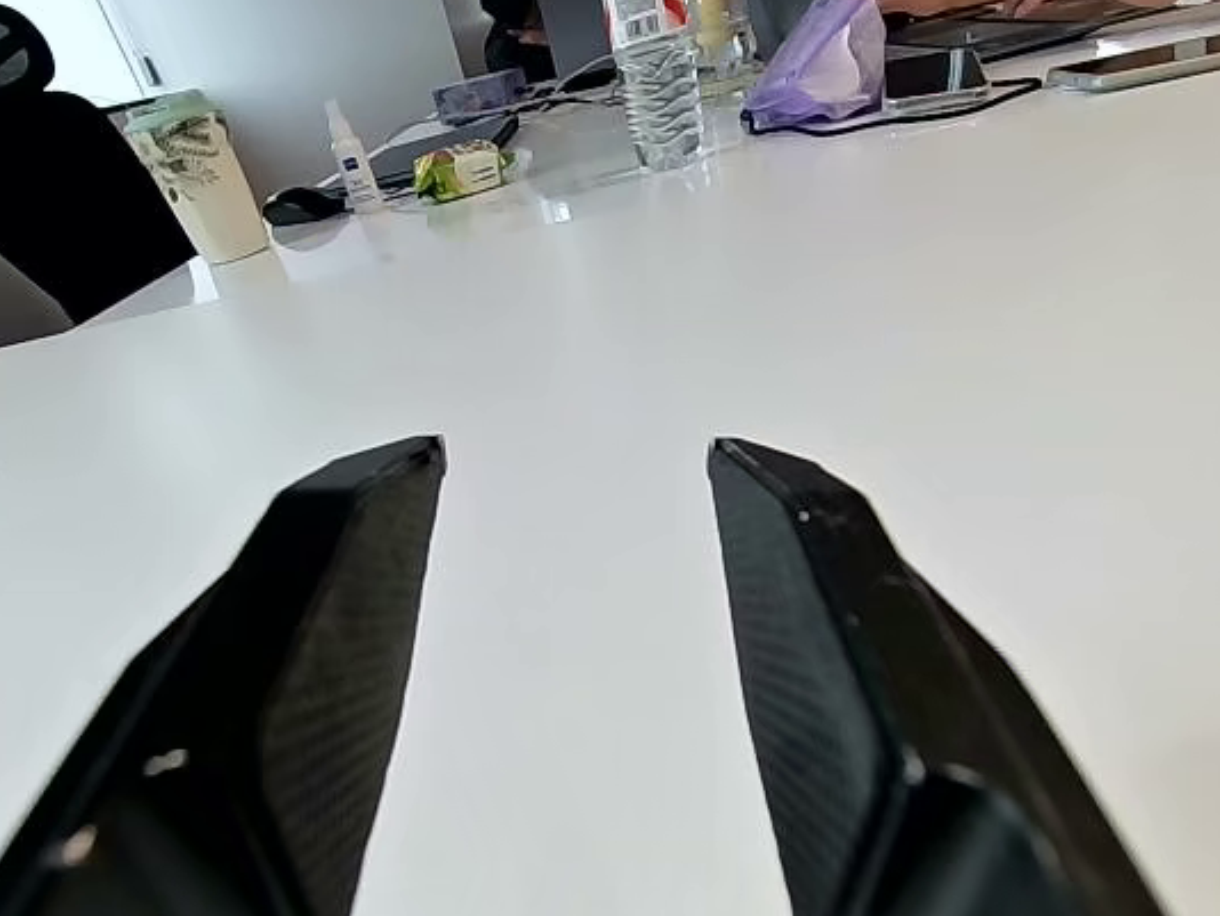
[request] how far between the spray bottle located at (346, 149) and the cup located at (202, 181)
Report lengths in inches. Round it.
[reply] 6 in
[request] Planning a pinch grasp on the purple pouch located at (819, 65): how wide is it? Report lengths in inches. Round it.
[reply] 4 in
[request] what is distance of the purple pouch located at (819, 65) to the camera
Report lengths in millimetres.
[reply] 587 mm
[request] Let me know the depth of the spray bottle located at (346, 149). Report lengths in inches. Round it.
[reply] 29 in
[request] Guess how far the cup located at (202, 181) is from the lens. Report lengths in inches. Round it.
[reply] 25 in
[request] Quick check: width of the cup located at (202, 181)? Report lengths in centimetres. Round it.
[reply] 8 cm
